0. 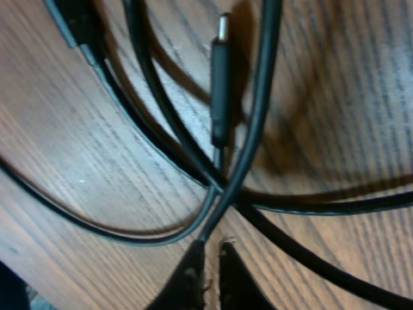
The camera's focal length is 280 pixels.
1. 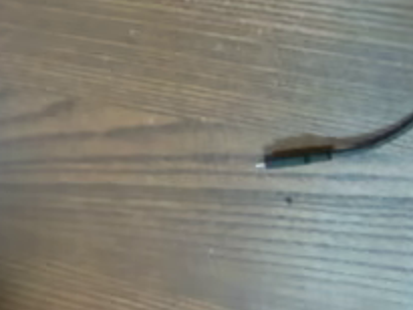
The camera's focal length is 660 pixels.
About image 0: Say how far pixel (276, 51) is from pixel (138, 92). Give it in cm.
5.1 centimetres
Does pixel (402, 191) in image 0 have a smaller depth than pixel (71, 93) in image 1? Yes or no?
yes
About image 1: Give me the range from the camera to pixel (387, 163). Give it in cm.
32.0 centimetres
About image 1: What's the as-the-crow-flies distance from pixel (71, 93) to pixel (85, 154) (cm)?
3.7 centimetres
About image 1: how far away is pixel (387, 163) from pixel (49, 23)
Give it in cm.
20.1 centimetres
